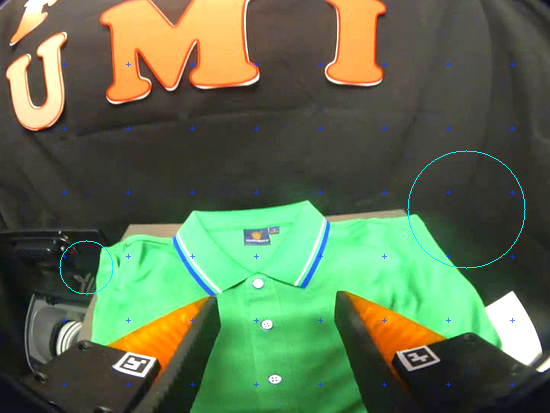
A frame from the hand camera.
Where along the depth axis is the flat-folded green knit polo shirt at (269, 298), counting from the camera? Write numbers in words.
nineteen centimetres
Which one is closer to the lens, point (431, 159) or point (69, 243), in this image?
point (69, 243)
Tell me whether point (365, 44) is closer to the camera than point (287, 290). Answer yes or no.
no
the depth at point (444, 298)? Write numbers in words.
sixteen centimetres
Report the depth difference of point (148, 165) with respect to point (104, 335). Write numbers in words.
forty-seven centimetres
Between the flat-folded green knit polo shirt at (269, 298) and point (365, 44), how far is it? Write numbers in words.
sixty-five centimetres
